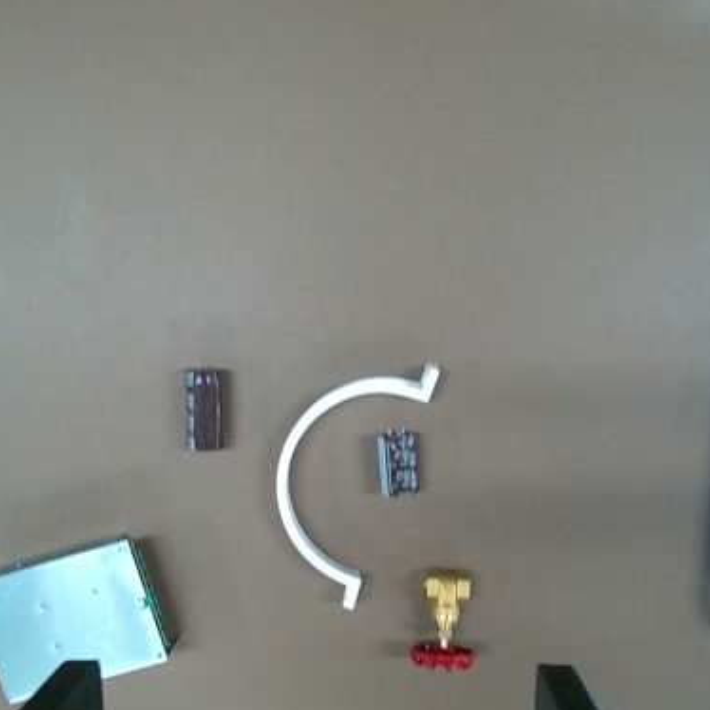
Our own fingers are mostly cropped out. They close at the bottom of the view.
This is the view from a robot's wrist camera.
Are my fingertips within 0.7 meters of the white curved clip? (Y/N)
Y
